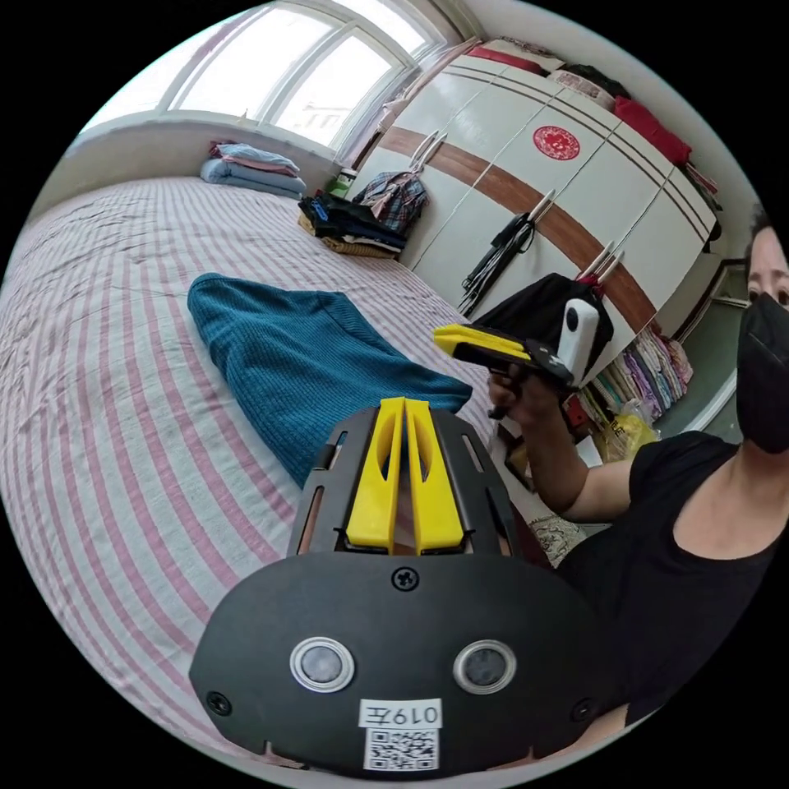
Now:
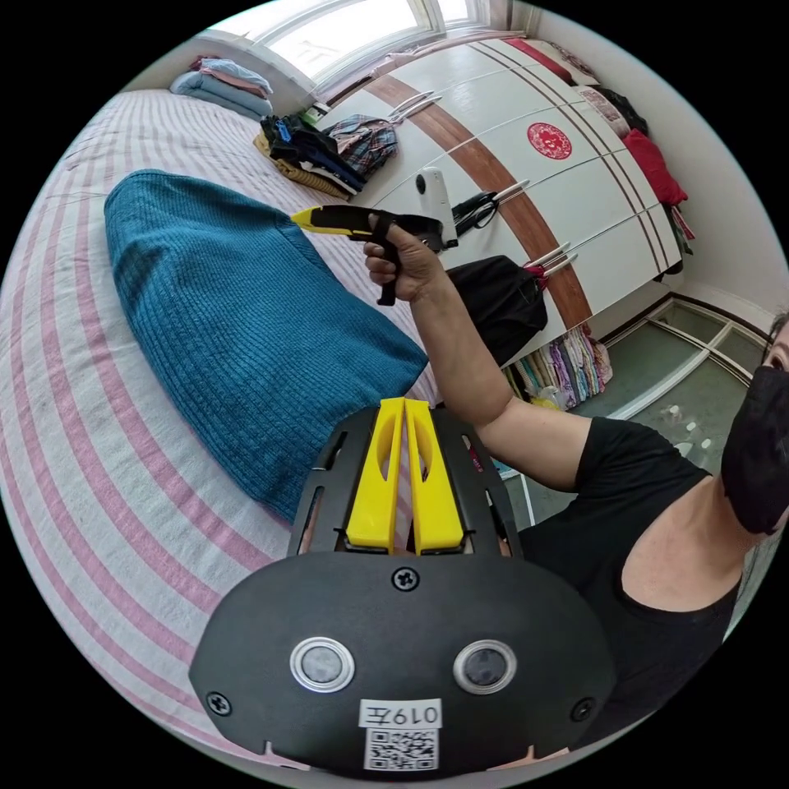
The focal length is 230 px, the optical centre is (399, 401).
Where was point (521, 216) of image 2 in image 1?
[559, 228]
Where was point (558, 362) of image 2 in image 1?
[635, 371]
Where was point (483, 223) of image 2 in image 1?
[526, 247]
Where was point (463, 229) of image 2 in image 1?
[509, 258]
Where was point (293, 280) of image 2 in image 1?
[344, 346]
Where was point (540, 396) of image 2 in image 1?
[623, 412]
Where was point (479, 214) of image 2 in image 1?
[519, 238]
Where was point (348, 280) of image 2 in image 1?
[398, 335]
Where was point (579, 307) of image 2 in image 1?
[641, 306]
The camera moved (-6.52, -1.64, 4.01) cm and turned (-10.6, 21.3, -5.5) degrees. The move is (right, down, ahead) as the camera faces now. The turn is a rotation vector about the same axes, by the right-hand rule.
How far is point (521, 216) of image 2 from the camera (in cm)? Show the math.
Same point in image 1: (559, 228)
Lens distortion: too large to triangulate
Depth ≈ 110.7 cm
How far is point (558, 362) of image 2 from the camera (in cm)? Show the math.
Same point in image 1: (635, 371)
Lens distortion: too large to triangulate
Depth ≈ 160.4 cm
